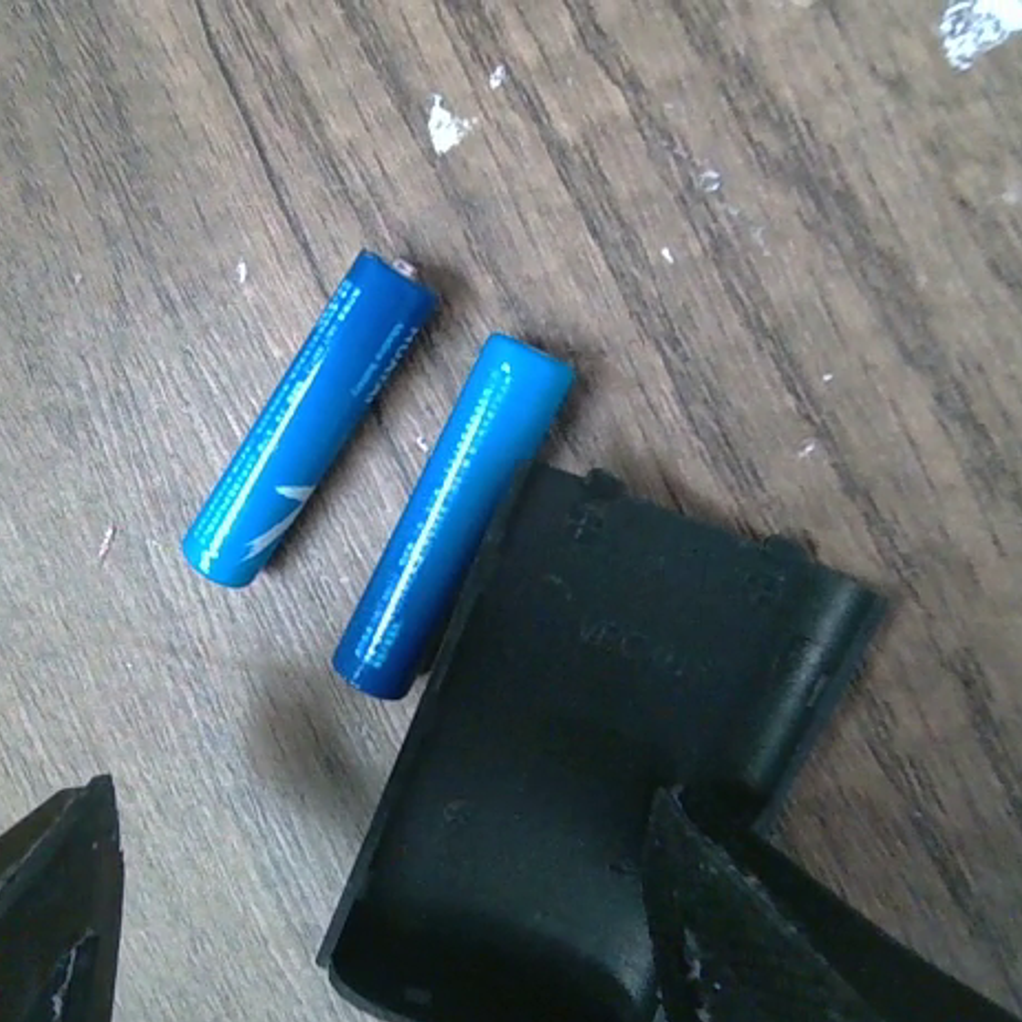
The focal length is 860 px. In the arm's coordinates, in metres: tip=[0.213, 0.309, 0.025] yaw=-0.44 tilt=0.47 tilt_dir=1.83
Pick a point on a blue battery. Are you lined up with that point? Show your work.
Blue battery: at (356, 343)
Where the gripper would land: (427, 828)
Offset right in the picture ≈ -0.008 m
Offset up in the picture ≈ 0.055 m
Picture right, in the arm's axes = (cos(yaw), sin(yaw)) = (cos(-0.44), sin(-0.44)) = (0.905, -0.426)
Picture up, in the arm's axes = (-sin(yaw), cos(yaw)) = (0.426, 0.905)
Move = offset right * picture right + offset up * picture up = -0.008 * (0.905, -0.426) + 0.055 * (0.426, 0.905) = (0.016, 0.053) m
New position = tip + move = (0.213, 0.309) + (0.016, 0.053) = (0.229, 0.362) m
Length of the move = sqrt(0.016^2 + 0.053^2) = 0.055 m
Lined up (within 0.02 m)? 0.055 >= 0.02, so no
